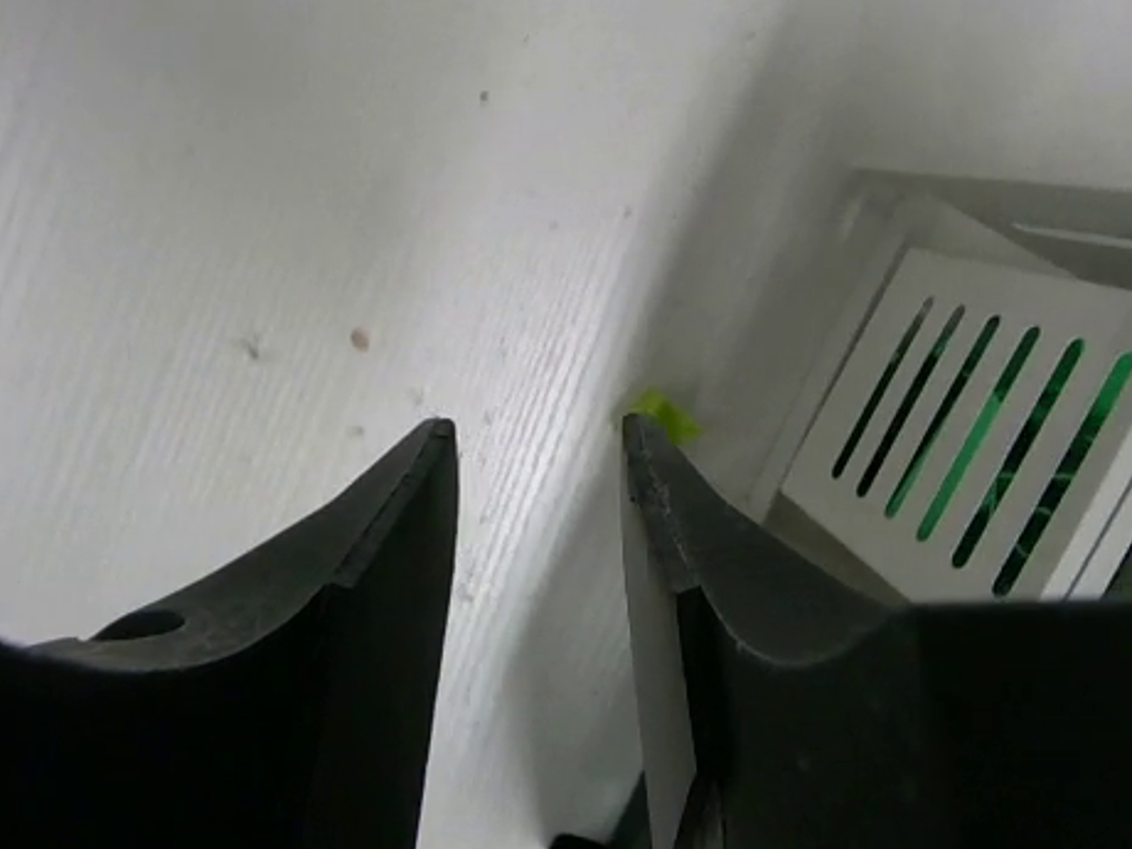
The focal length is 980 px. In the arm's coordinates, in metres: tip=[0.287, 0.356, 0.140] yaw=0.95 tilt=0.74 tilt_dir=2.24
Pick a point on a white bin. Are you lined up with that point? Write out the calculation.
White bin: pixel (1056, 355)
Where the gripper would land if it went straight down: (451, 321)
Offset right in the image ≈ 0.100 m
Offset up in the image ≈ 0.004 m
Image right, in the arm's axes = (cos(yaw), sin(yaw)) = (cos(0.95), sin(0.95)) = (0.582, 0.813)
Image up, in the arm's axes = (-sin(yaw), cos(yaw)) = (-0.813, 0.582)
Move = offset right * image right + offset up * image up = 0.100 * (0.582, 0.813) + 0.004 * (-0.813, 0.582) = (0.055, 0.084) m
Target = tip + move = (0.287, 0.356) + (0.055, 0.084) = (0.342, 0.440) m
Length of the move = sqrt(0.055^2 + 0.084^2) = 0.100 m
Lined up (within 0.02 m)? 0.100 >= 0.02, so no
